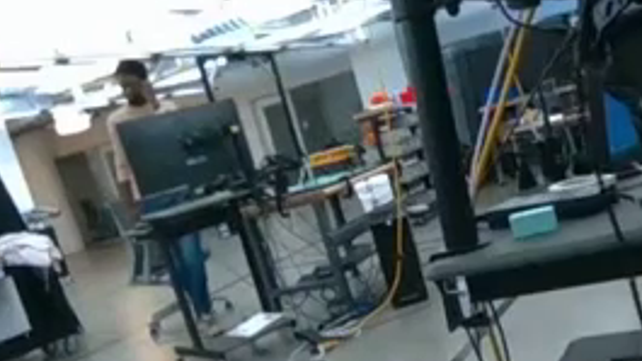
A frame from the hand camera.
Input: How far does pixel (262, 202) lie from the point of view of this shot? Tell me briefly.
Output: That's 4.59 m.
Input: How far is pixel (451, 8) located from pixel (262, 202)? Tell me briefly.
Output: approx 3.60 m
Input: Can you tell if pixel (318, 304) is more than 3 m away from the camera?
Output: yep
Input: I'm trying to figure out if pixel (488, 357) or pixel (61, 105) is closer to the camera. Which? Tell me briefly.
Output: I'd say pixel (488, 357).
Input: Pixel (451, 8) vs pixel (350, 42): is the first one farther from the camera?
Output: nope
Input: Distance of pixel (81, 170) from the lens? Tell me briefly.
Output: The camera is 5.70 m from pixel (81, 170).
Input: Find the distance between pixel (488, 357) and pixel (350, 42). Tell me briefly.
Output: Straight line: 4.31 m.
